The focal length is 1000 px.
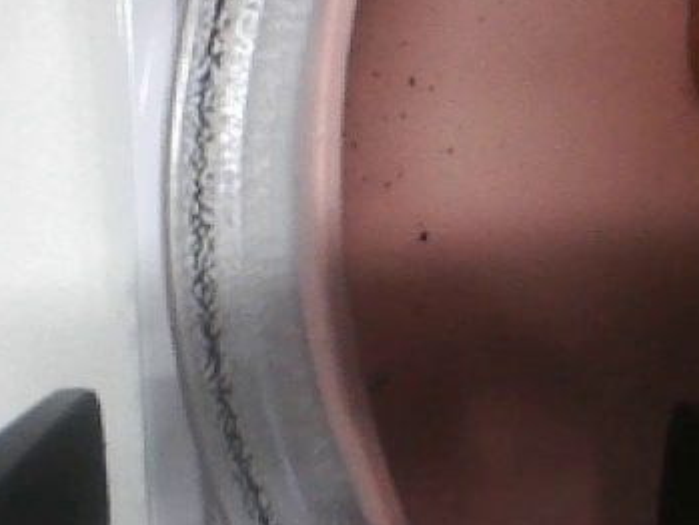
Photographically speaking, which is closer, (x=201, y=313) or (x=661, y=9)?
(x=201, y=313)

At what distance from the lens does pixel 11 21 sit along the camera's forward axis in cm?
18.3

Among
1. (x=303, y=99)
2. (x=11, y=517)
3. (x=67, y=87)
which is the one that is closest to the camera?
(x=11, y=517)

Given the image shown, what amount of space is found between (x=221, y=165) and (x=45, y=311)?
0.070m

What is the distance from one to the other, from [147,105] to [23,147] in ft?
0.162

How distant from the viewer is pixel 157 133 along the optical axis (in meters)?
0.145

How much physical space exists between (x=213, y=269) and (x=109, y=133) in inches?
2.59

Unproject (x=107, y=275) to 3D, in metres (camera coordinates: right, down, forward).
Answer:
(-0.045, 0.002, 0.191)

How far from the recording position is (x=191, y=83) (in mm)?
134

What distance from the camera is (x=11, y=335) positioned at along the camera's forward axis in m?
0.186

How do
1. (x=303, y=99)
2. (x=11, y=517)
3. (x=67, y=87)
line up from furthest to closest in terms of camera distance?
1. (x=67, y=87)
2. (x=303, y=99)
3. (x=11, y=517)

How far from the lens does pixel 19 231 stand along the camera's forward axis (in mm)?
185

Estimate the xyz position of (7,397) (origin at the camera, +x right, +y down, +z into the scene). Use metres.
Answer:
(-0.062, 0.024, 0.186)

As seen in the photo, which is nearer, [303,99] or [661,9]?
[303,99]

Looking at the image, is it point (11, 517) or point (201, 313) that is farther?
point (201, 313)

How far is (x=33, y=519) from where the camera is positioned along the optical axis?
0.098m

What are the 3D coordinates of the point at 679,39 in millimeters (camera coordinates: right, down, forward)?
(65, -44, 192)

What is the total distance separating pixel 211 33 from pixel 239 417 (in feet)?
0.170

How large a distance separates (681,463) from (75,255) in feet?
0.380

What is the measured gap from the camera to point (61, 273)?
0.188 metres

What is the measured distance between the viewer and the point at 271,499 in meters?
0.138

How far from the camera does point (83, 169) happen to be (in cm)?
18.8

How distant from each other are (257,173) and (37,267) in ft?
0.233
